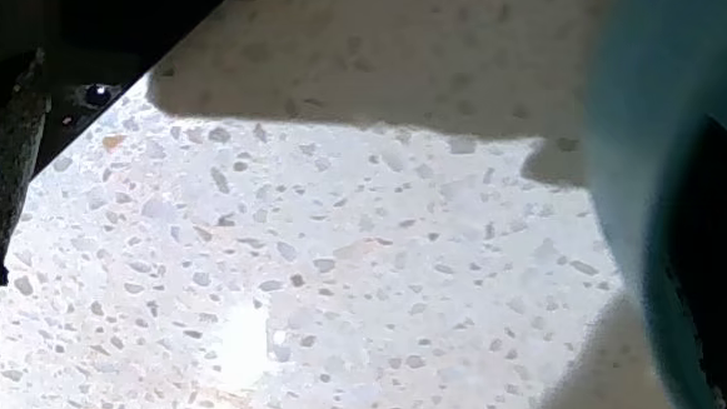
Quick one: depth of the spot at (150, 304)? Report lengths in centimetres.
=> 17.6 centimetres
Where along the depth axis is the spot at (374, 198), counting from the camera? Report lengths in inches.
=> 6.7 inches
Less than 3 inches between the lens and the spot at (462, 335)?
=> No
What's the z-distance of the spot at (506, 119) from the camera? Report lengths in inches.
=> 6.4 inches
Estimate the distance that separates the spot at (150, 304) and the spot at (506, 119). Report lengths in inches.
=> 3.3 inches
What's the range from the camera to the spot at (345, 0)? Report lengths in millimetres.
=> 145 millimetres
